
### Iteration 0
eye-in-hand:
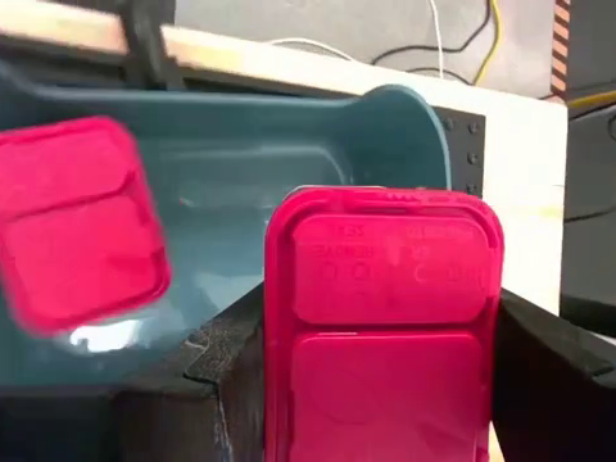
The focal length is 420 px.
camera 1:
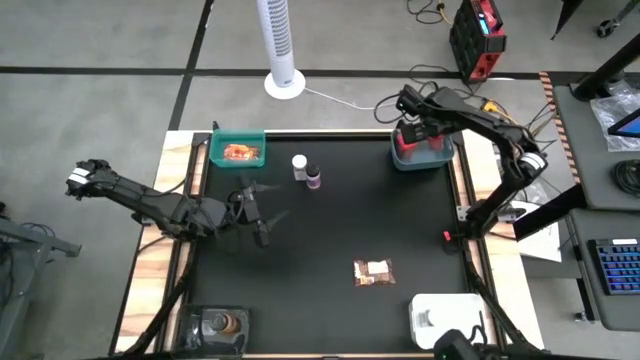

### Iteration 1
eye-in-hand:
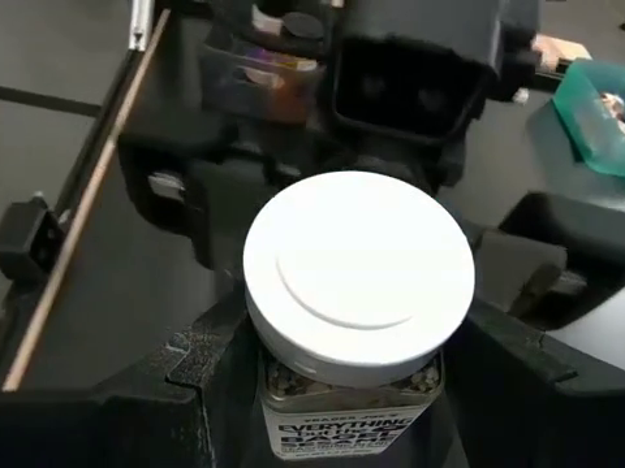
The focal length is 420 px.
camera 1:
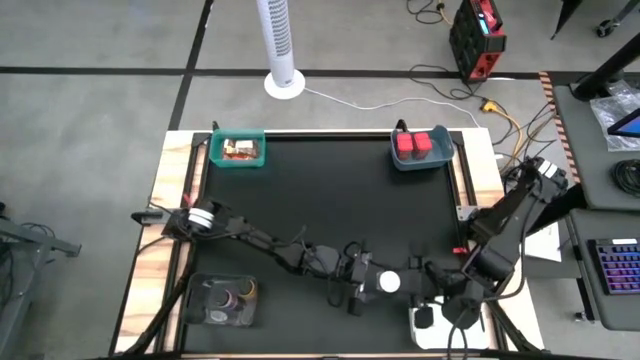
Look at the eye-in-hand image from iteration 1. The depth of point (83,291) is 13.2 in.
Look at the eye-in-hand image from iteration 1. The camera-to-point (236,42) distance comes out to 17.5 in.
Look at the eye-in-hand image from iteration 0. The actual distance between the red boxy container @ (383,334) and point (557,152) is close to 13.7 in.
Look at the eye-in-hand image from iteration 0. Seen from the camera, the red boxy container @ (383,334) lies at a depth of 3.3 in.
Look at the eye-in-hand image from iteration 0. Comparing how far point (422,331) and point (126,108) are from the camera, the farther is point (126,108).
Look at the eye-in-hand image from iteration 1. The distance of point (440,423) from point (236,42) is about 16.2 in.
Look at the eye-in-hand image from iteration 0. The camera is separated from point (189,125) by 8.7 in.
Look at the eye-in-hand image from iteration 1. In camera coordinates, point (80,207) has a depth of 14.9 in.
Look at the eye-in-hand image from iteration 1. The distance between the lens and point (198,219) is 5.9 in.
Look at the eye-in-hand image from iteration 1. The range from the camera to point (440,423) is 13.3 in.
